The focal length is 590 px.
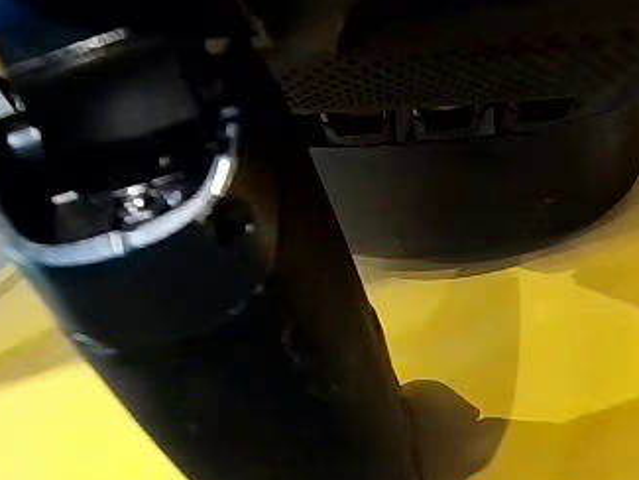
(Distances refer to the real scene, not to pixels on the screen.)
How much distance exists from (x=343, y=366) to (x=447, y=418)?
5.3 cm

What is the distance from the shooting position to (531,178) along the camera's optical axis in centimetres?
14.1

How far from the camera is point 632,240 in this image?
133mm

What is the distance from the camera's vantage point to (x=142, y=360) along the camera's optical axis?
0.064 meters

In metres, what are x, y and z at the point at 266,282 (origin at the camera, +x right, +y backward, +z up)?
(-0.005, -0.063, -0.004)

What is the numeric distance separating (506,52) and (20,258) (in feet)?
0.170

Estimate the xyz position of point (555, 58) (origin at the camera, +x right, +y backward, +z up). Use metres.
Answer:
(0.024, -0.062, 0.019)

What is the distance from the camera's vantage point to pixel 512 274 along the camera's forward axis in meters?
0.146

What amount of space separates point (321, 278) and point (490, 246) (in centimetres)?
9.6

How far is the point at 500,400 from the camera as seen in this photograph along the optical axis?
0.358ft

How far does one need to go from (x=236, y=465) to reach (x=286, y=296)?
22mm

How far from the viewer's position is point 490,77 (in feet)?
0.221

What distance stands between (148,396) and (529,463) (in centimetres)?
6.3

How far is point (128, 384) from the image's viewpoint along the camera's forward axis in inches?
2.63

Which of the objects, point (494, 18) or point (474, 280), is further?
point (474, 280)

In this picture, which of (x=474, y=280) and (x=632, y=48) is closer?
(x=632, y=48)

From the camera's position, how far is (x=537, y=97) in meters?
0.071

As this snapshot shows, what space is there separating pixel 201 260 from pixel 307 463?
28 millimetres

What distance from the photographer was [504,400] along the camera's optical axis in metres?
0.109

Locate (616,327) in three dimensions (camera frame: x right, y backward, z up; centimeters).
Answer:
(5.9, -11.1, -1.7)

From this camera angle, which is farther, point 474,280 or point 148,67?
point 474,280
